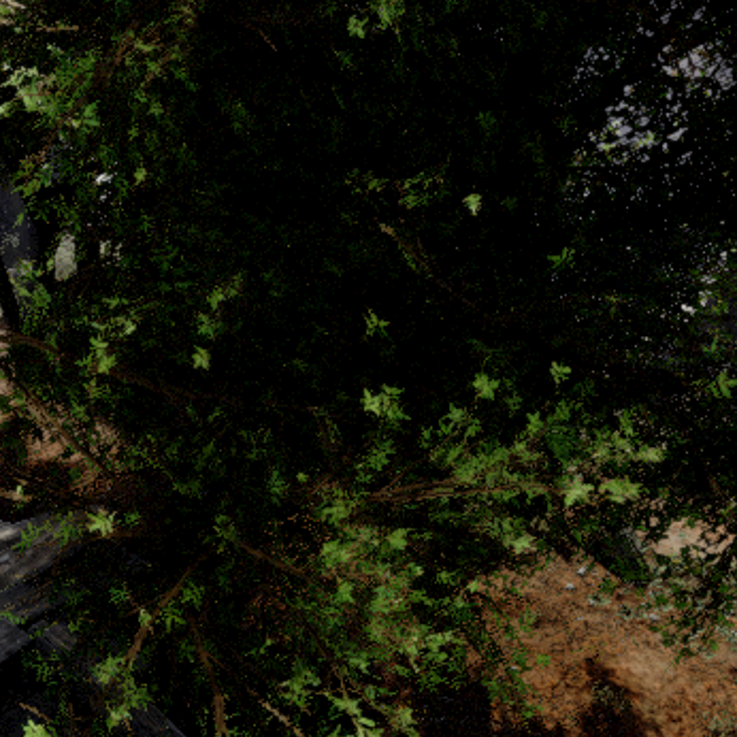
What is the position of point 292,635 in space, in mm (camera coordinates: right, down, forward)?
(-229, 803, 1918)

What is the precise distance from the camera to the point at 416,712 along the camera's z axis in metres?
7.89

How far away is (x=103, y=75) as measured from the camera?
2742 millimetres

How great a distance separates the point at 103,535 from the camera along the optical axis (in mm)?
2012

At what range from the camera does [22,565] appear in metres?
5.16

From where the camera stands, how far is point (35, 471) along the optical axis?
12.1 m

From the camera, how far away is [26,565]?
5.15 meters

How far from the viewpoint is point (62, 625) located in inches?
163

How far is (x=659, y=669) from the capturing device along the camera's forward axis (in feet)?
29.3

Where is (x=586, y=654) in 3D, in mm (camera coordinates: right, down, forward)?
(2848, 3865, 9055)

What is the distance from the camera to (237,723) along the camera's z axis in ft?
24.4
